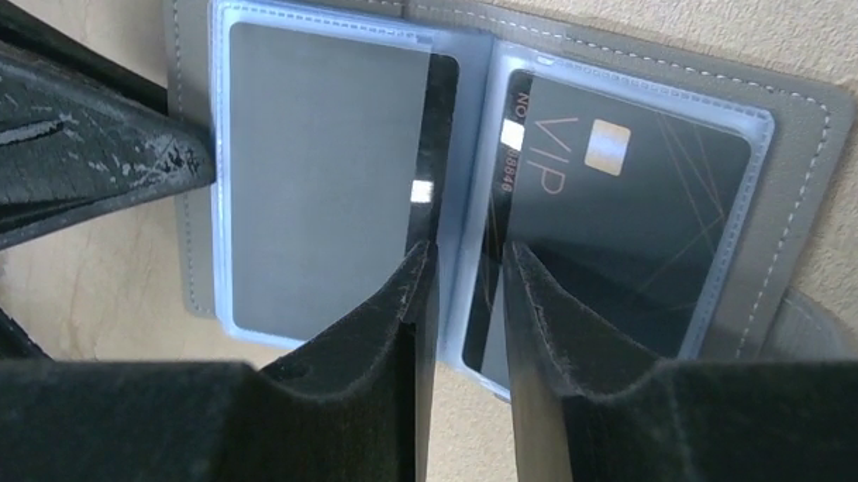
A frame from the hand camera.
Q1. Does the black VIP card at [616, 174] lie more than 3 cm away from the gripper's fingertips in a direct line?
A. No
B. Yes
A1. B.

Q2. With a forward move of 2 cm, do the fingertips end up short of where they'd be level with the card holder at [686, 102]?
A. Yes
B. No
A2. B.

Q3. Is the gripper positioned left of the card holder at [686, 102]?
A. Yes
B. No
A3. A.

